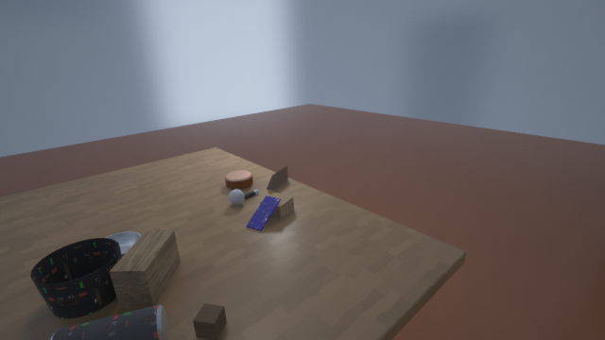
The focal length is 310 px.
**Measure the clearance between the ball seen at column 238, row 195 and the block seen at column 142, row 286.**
9.3 in

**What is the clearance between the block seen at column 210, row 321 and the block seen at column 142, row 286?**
3.9 in

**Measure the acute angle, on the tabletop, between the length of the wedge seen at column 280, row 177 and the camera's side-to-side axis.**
63 degrees

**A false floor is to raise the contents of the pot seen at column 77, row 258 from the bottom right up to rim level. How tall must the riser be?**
2.6 in

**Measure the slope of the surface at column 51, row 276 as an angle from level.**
84 degrees

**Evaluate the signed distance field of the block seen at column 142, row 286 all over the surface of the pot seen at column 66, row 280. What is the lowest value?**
0.4 in

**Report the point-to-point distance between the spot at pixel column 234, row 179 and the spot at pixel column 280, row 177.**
5.4 in

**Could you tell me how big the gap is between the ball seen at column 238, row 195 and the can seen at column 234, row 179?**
2.8 in

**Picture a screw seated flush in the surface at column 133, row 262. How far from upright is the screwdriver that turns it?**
0 degrees

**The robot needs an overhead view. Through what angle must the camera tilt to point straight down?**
69 degrees

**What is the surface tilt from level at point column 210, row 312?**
0 degrees

